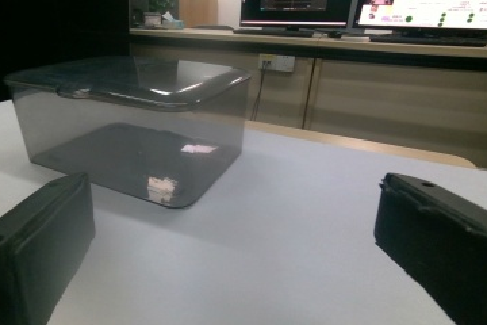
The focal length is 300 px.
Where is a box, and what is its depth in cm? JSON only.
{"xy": [130, 122], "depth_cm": 24.9}
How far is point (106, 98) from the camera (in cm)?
25.0
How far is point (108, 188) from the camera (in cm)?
30.1
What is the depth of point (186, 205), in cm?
27.5
